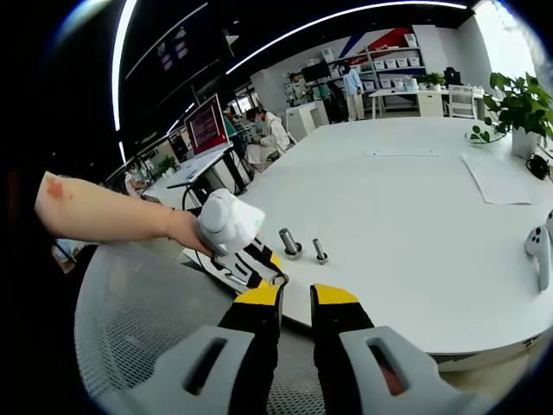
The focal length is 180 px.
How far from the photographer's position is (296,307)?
0.266 m

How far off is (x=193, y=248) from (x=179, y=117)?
5.832 metres

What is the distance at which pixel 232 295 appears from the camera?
0.357 meters

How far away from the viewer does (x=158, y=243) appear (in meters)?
2.463

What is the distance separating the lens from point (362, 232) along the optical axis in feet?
1.139

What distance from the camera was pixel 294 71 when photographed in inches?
183.54

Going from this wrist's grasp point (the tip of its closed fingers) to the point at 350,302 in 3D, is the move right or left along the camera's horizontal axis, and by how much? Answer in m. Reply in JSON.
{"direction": "right", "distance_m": 0.021}

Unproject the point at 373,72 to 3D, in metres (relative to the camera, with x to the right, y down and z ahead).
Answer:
(2.296, -3.654, 3.647)

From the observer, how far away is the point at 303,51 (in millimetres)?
4219

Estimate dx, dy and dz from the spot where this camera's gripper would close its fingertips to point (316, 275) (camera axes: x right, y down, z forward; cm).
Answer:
(3.6, 7.0, 17.8)

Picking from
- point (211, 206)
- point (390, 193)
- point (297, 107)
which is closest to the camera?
point (211, 206)

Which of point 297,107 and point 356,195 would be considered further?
point 297,107

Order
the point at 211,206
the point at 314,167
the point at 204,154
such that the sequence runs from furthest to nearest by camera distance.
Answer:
1. the point at 204,154
2. the point at 314,167
3. the point at 211,206

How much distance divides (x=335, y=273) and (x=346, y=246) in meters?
0.062

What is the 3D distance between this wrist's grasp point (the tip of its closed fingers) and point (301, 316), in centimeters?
17.1

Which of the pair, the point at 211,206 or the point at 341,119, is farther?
the point at 341,119

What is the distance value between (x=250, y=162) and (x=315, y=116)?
2297 mm

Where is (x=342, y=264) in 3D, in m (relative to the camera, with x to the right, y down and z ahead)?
(0.093, 0.107, 0.304)

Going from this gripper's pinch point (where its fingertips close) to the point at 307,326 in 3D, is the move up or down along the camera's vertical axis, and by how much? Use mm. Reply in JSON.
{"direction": "down", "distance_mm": 131}

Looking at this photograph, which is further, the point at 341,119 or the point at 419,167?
the point at 341,119

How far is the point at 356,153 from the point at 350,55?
17.828 feet

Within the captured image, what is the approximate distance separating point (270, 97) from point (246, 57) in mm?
1680

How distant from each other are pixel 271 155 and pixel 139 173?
12.002 feet

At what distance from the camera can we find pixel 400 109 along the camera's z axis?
12.508 ft

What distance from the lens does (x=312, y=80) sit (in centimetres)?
343.9

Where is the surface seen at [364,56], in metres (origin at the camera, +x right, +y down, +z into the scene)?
(2.090, -4.195, 3.561)

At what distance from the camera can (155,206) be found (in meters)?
0.224
